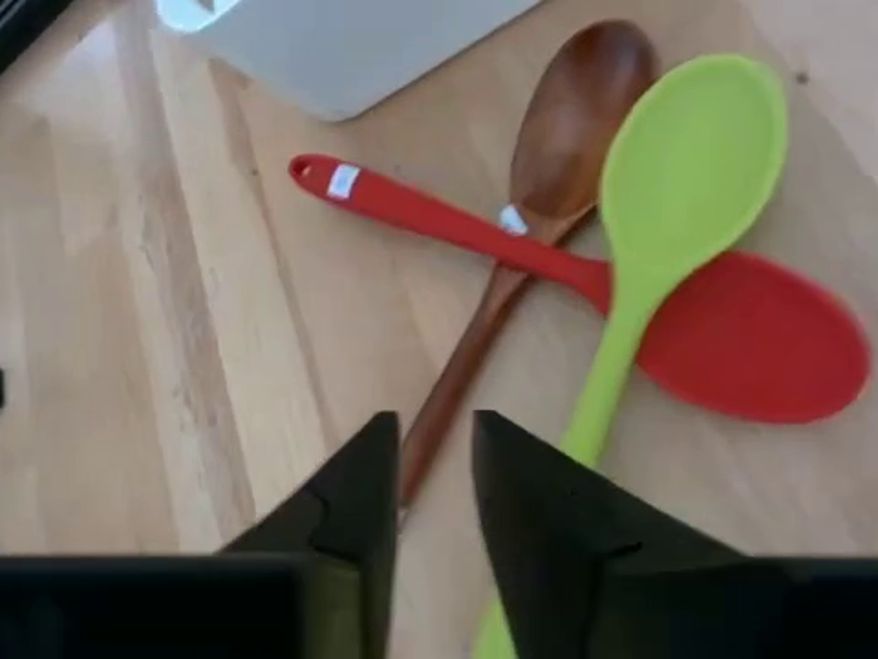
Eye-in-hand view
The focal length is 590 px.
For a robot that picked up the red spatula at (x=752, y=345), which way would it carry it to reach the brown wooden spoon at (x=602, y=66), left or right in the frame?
left
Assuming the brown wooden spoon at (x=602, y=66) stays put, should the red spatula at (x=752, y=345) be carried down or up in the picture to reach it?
up
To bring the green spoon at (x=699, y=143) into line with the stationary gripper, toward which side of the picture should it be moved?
left
